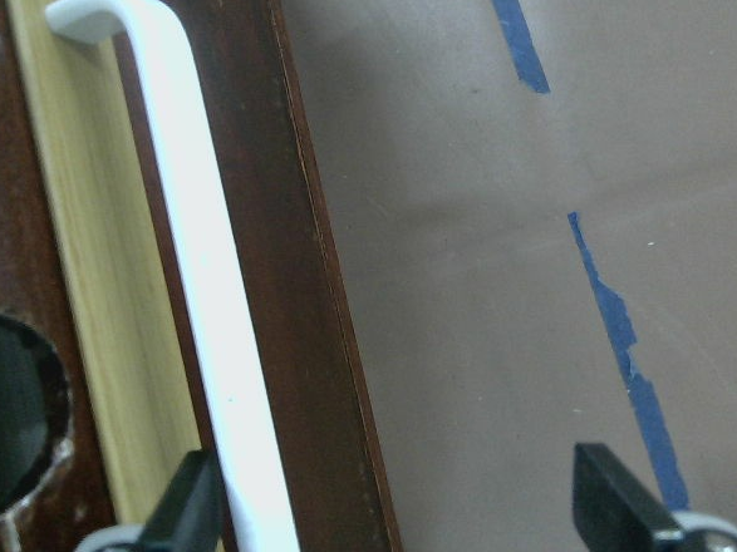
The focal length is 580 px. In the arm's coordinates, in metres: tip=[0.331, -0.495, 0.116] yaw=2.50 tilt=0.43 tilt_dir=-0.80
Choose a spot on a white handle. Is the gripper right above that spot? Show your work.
White handle: at (104, 9)
Where the gripper would land: (482, 369)
Gap right in the picture ≈ -0.053 m
Gap up in the picture ≈ 0.118 m
Picture right, in the arm's axes = (cos(yaw), sin(yaw)) = (cos(2.50), sin(2.50)) = (-0.801, 0.598)
Picture up, in the arm's axes = (-sin(yaw), cos(yaw)) = (-0.598, -0.801)
Move = gap right · picture right + gap up · picture up = -0.053 · (-0.801, 0.598) + 0.118 · (-0.598, -0.801) = (-0.028, -0.126) m
Goal = tip + move = (0.331, -0.495) + (-0.028, -0.126) = (0.303, -0.621) m
Distance to move = √((-0.028)² + (-0.126)²) = 0.129 m
Lined up (within 0.02 m)? 0.129 ≥ 0.02, so no
